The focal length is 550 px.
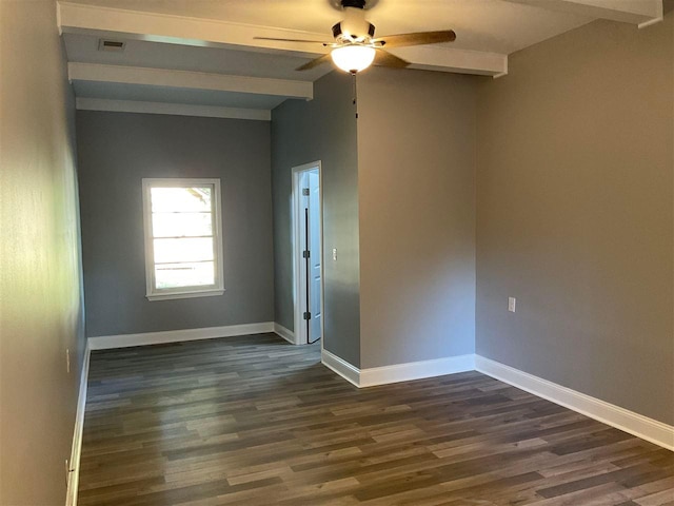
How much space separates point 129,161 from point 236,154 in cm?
127

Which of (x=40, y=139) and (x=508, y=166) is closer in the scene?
(x=40, y=139)

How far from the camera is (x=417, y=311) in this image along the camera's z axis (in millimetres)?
4922

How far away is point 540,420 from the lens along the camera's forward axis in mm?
3959

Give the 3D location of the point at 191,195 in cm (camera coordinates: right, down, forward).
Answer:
(-179, -70, 671)

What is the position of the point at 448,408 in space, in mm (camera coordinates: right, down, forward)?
(860, 1202, 4230)

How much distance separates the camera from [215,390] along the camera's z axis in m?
4.73

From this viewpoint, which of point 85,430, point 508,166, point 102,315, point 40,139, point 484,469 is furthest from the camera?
point 102,315

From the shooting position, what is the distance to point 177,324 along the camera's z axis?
6.66 meters

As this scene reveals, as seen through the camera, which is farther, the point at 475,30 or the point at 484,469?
the point at 475,30

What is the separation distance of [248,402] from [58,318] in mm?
2070

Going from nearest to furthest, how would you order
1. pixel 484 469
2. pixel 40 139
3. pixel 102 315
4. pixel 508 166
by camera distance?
pixel 40 139 < pixel 484 469 < pixel 508 166 < pixel 102 315

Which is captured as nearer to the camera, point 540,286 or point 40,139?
point 40,139

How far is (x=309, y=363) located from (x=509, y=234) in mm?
2332

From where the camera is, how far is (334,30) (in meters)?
3.28

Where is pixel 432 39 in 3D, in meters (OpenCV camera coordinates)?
(0.53, -1.18, 3.02)

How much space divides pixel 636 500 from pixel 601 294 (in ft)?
4.76

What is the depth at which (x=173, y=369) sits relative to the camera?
5434mm

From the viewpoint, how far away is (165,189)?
21.6ft

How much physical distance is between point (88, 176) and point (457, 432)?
485 centimetres

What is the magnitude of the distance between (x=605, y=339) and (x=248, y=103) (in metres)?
4.59

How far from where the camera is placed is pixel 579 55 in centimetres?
396

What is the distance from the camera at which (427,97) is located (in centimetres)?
482
